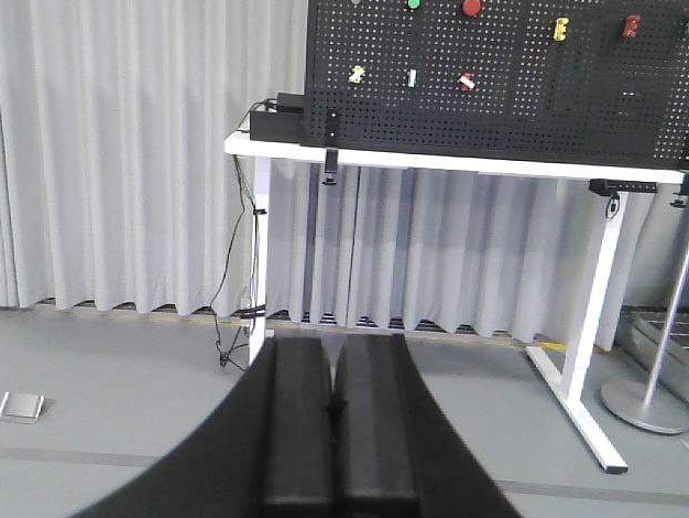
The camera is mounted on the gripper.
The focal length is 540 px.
farther one between the spot at pixel x=392, y=95 and the spot at pixel x=66, y=305	spot at pixel x=66, y=305
Distance (the spot at pixel x=66, y=305, the spot at pixel x=501, y=421) (m)	1.7
the spot at pixel x=21, y=467 depth (from camera) (m)	1.4
the spot at pixel x=135, y=377 z distance from camera (m)	1.8
more distant: the spot at pixel x=550, y=200 or the spot at pixel x=411, y=46	spot at pixel x=550, y=200
distance from camera to the spot at pixel x=501, y=421 (m)	1.8
